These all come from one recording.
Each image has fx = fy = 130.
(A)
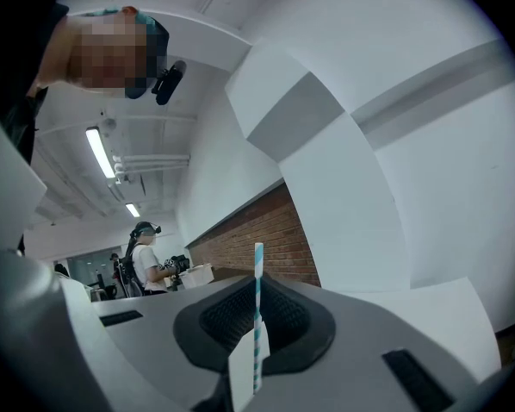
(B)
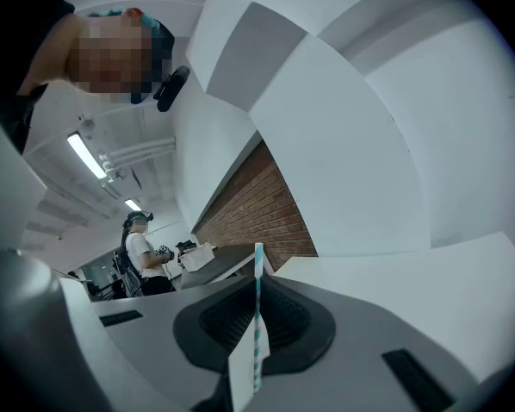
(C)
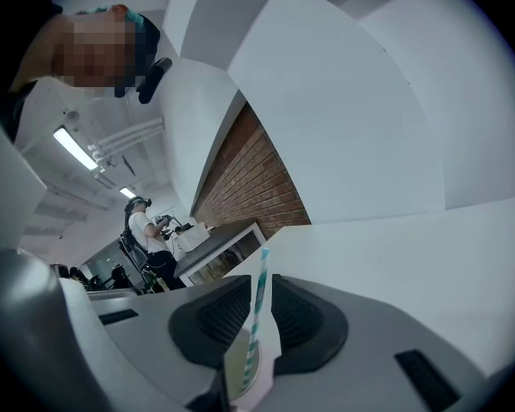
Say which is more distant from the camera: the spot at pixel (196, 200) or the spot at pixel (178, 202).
spot at pixel (178, 202)
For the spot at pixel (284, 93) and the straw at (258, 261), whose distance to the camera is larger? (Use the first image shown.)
spot at pixel (284, 93)
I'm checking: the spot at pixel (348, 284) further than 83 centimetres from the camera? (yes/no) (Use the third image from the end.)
No
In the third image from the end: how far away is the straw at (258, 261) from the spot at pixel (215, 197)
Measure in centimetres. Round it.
142
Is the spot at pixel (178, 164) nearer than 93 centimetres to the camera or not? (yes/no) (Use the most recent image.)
No
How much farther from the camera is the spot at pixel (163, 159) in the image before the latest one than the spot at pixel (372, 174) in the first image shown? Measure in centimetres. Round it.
216
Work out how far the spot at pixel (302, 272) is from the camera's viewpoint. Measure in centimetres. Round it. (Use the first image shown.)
85
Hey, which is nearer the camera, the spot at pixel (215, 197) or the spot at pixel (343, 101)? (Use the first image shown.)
spot at pixel (343, 101)
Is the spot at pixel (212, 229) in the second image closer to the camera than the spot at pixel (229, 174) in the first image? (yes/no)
No
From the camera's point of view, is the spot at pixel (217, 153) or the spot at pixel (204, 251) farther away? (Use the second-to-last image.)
spot at pixel (204, 251)
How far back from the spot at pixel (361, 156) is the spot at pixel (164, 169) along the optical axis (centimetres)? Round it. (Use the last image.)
324
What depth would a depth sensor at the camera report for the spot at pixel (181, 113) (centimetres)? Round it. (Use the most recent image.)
99
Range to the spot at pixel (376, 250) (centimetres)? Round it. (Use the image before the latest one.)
30
